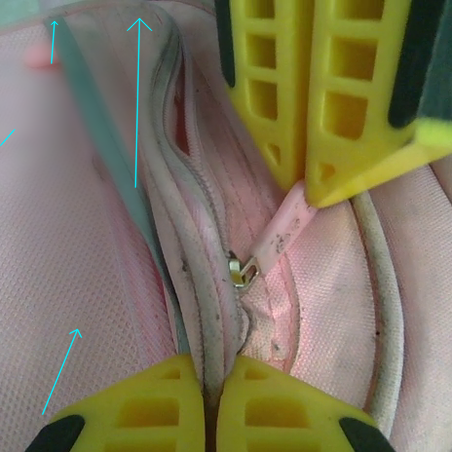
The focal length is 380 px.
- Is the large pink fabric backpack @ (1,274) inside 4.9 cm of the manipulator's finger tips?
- nope
